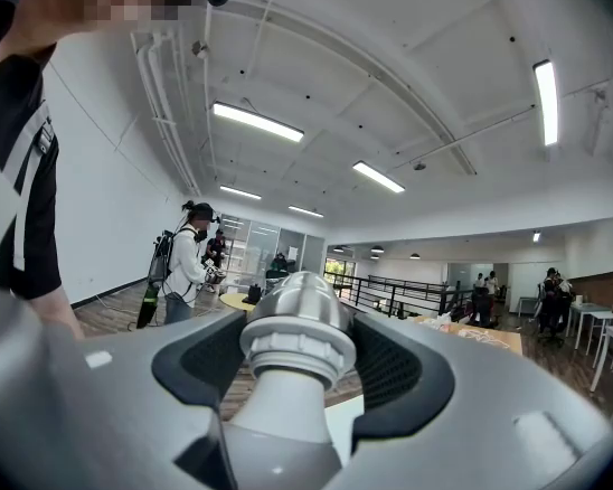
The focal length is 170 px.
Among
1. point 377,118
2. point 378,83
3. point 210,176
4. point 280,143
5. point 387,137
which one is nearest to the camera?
point 378,83

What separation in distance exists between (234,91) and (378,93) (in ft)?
7.230

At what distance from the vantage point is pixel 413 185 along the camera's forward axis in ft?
12.147

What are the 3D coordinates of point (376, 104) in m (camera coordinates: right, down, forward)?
(1.054, -2.056, 1.910)

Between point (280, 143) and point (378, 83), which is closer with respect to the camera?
point (378, 83)

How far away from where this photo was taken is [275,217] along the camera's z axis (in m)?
5.652

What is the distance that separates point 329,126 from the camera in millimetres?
2597

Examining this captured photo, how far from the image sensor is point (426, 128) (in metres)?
1.886

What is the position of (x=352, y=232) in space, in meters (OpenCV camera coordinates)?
(1.622, -0.439, 5.742)

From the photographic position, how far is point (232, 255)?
5.174 meters

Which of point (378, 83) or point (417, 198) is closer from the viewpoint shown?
point (378, 83)

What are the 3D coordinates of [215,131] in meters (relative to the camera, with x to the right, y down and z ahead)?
(-2.061, -2.535, 3.018)

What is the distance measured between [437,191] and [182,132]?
6.077 m

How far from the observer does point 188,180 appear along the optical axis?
3675 millimetres

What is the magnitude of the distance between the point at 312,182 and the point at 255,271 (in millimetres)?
3350

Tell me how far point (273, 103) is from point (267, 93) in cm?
21.4

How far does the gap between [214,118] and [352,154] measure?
3.031m

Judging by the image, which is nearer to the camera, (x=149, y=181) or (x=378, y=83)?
(x=378, y=83)

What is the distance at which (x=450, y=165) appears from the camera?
2.577 metres

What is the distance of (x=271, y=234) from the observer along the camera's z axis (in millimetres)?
5579

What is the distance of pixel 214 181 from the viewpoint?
5136mm

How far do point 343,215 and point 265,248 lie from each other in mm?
3115

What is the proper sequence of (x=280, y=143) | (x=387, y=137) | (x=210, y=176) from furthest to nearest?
(x=210, y=176)
(x=280, y=143)
(x=387, y=137)
